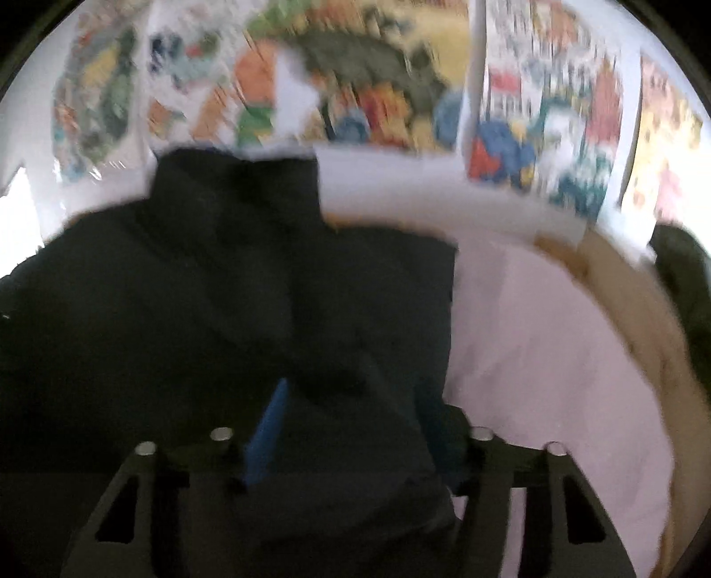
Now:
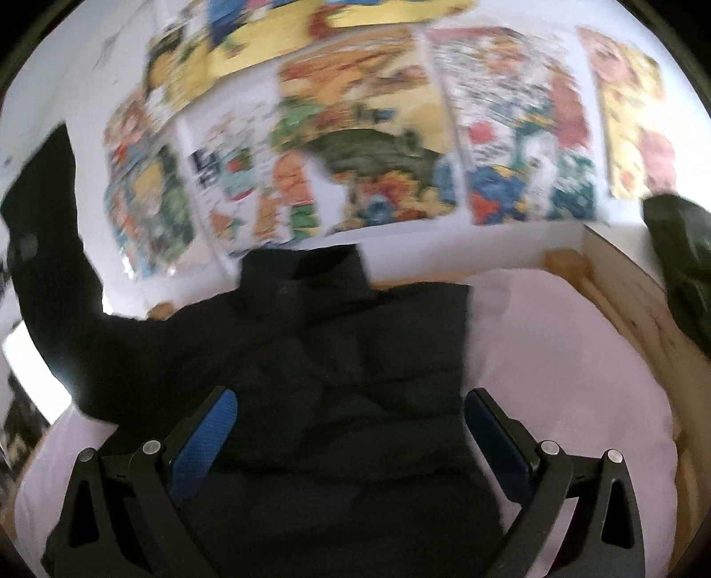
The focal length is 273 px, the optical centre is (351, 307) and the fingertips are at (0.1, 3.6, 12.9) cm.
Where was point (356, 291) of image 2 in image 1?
[301, 219]
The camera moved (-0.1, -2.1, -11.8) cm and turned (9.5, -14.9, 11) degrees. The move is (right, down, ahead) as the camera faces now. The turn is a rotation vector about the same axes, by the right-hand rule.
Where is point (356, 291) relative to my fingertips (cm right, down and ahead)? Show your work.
Same point in image 1: (301, 219)
Lens distortion: too large to triangulate
Estimated depth ≈ 38.9 cm
Right of the camera = (x − centre x) × depth ÷ focal length = (356 − 351) × 38.9 ÷ 273 = 0.7 cm
Down from the camera = (y − centre y) × depth ÷ focal length = (291 − 307) × 38.9 ÷ 273 = -2.3 cm
From the fingertips = (right, down, depth) − fingertips = (0.7, -2.3, 38.9) − (0.1, 3.6, 12.9) = (0.6, -5.9, 26.0) cm
Between the fingers? no
